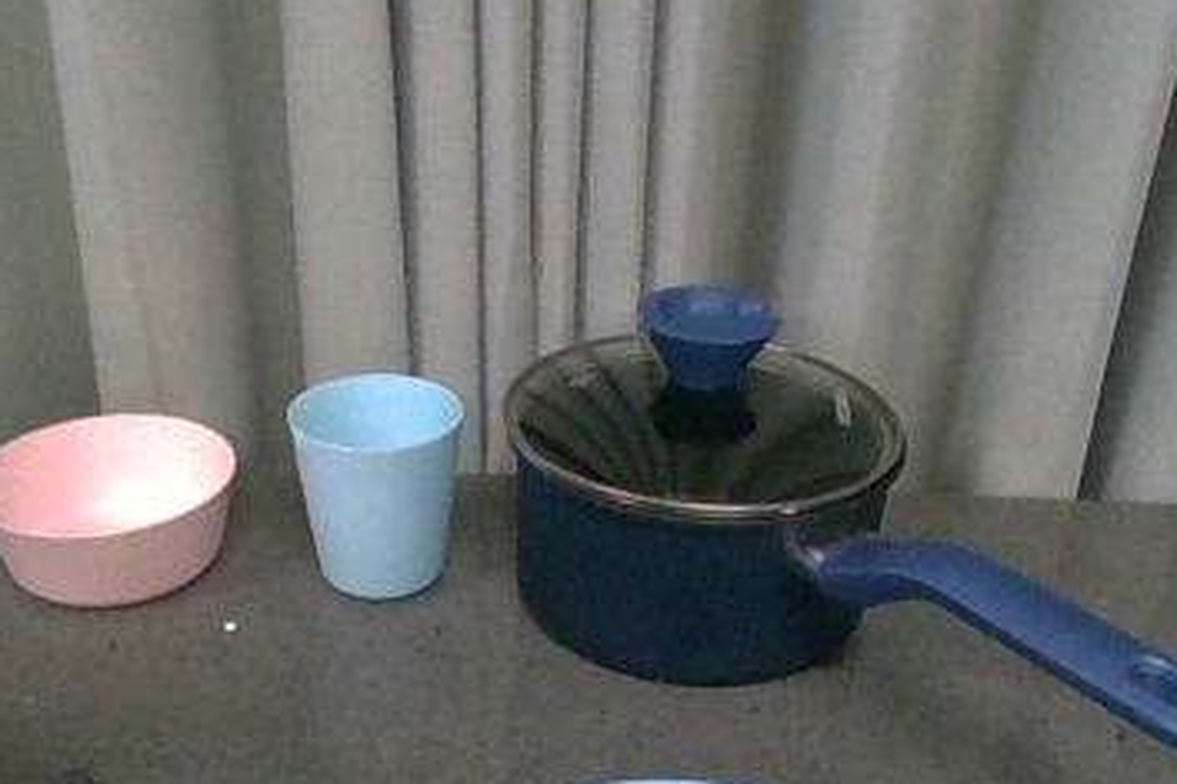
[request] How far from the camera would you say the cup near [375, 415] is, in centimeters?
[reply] 63 cm
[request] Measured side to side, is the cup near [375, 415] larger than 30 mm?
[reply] yes
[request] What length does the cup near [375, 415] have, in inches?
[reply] 4 in
